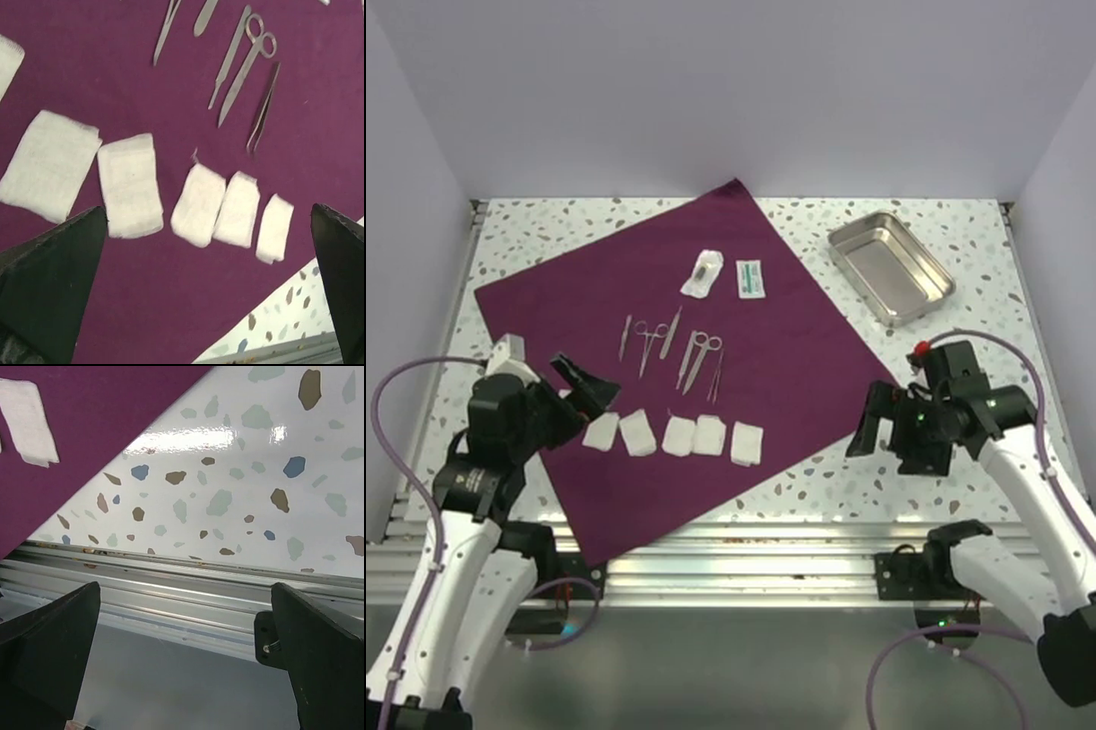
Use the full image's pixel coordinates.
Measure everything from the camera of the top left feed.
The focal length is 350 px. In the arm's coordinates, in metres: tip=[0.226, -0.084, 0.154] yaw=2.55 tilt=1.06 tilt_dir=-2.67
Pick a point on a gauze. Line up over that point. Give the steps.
Gauze: pixel (205, 202)
Going straight down, the gripper lands at: (85, 188)
Gap right in the picture ≈ 0.112 m
Gap up in the picture ≈ -0.019 m
Picture right, in the arm's axes = (cos(yaw), sin(yaw)) = (cos(2.55), sin(2.55)) = (-0.830, 0.558)
Picture up, in the arm's axes = (-sin(yaw), cos(yaw)) = (-0.558, -0.830)
Move = gap right × picture right + gap up × picture up = 0.112 × (-0.830, 0.558) + (-0.019) × (-0.558, -0.830) = (-0.082, 0.078) m
New position = tip + move = (0.226, -0.084) + (-0.082, 0.078) = (0.144, -0.006) m
Distance to move = √((-0.082)² + 0.078²) = 0.113 m
Lined up already (within 0.02 m)? 0.113 ≥ 0.02, so no
